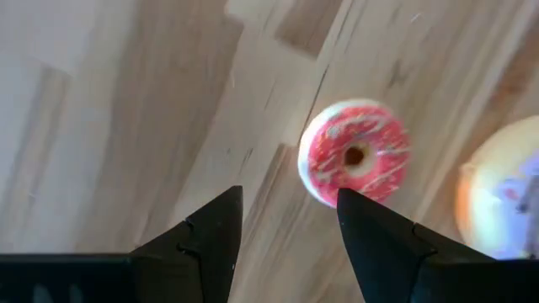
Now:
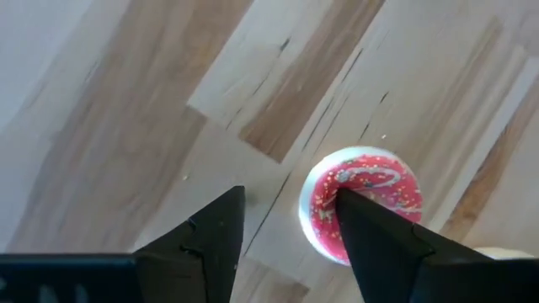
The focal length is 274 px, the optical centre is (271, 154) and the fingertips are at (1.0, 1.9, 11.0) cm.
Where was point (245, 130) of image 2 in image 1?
[282, 27]
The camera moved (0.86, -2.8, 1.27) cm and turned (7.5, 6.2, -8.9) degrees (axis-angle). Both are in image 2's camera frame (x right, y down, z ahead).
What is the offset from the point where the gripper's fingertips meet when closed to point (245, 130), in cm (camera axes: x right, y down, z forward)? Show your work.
Match in image 1: (282, 27)
Lens distortion: small
With the camera's turn undone = (282, 27) rotated by (-7.5, -6.2, 8.9) degrees = (268, 69)
Shift in y = 69 - 130 = -61 px
Pixels from centre = 69 - 154 = -85 px
Depth = (focal length * move down - pixels from centre * move ahead) / shift = (274 * (-2.8) - (-85) * 1.27) / (-61) = (-767.2 - (-107.95)) / (-61) = -659.25 / (-61) = 10.8 cm
Right of the camera = (x - centre x) * depth / focal length = (245 - 271) * 10.8 / 274 = -1.0 cm
Down from the camera = (y - centre y) * depth / focal length = (130 - 154) * 10.8 / 274 = -0.9 cm
From the fingertips = (right, down, depth) - fingertips = (-1.0, -0.9, 10.8) - (1.0, 1.9, 11.0) = (-2.0, -2.8, -0.2) cm
Would closing now pinch that exact spot? no
